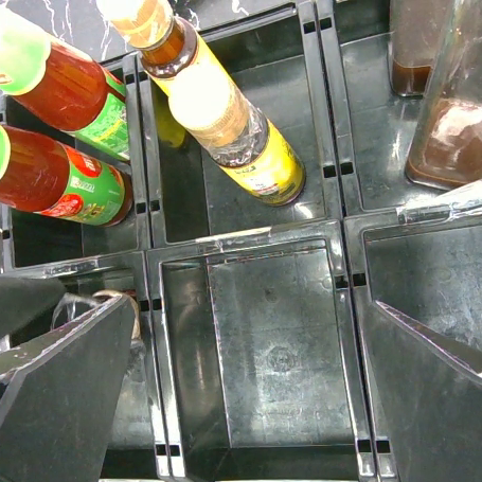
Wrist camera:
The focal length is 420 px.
Is the tray seen at (269, 50) right of the gripper or left of it? Format: JSON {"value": "right"}
camera to the tray seen at (269, 50) distance pls
Use cm. Format: JSON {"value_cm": 31.4}
